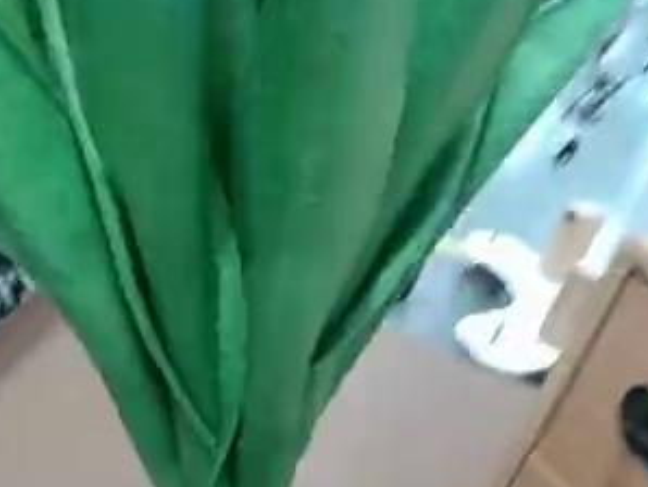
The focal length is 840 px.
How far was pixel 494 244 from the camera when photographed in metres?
2.89

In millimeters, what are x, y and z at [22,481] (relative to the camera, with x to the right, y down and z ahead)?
(-232, 183, 625)

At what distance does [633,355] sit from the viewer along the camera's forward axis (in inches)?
19.76

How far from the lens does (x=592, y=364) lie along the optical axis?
0.53 m

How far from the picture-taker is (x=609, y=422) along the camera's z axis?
0.52 m

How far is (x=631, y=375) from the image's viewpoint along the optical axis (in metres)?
0.50

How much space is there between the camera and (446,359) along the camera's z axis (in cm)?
94.1

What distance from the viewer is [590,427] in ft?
1.73

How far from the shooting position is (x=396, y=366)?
905 millimetres

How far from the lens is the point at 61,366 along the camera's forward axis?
2.469 ft

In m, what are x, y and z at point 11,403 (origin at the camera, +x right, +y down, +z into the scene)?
(-0.264, 0.135, 0.694)
